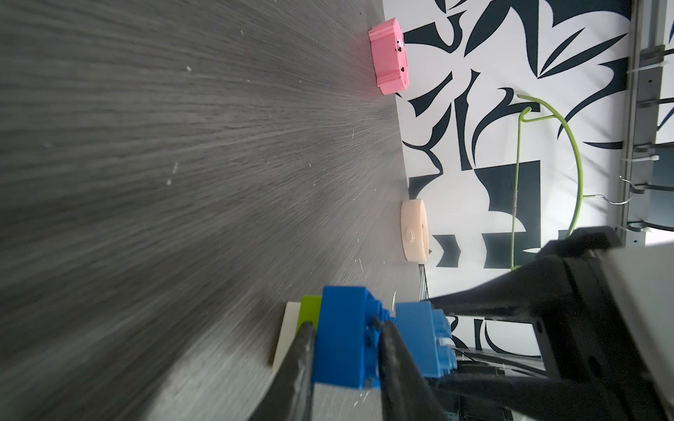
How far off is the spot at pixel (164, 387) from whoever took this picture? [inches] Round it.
3
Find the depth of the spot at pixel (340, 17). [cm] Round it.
26
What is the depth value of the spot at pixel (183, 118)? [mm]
91
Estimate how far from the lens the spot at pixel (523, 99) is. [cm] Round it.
51
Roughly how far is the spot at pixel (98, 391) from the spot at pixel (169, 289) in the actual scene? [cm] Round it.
3
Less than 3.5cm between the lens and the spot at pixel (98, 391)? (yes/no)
No.
